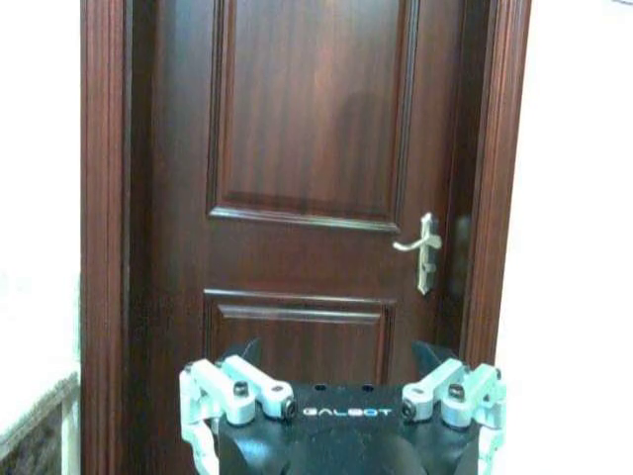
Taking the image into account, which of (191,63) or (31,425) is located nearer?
(31,425)

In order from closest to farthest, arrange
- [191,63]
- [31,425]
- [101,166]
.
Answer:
[31,425] < [101,166] < [191,63]

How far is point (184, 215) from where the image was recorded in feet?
2.308

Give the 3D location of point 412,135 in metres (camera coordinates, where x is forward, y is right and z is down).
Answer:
(0.765, 0.215, -0.183)

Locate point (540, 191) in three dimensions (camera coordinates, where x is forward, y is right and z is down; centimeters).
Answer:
(72.2, 49.0, -7.8)

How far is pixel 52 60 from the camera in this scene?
599 mm

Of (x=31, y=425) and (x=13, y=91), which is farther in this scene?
(x=13, y=91)

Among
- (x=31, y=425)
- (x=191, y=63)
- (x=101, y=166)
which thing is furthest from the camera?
(x=191, y=63)

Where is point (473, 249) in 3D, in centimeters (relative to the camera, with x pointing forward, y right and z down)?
(70.1, 32.9, 1.9)

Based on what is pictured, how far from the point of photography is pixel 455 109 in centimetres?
77.0

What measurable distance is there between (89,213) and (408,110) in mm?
684

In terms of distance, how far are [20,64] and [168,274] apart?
15.25 inches

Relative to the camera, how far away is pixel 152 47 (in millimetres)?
651

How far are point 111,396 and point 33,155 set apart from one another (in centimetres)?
37.0

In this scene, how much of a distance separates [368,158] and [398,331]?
1.053 feet

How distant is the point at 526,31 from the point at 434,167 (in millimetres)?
272

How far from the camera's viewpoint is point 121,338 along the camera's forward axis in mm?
609

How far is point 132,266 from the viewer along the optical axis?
0.623 meters

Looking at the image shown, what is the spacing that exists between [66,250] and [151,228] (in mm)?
150

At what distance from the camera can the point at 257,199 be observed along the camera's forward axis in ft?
2.375

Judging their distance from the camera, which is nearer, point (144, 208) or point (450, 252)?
point (144, 208)

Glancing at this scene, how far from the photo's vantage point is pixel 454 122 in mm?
772

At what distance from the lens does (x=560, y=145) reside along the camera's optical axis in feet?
2.366
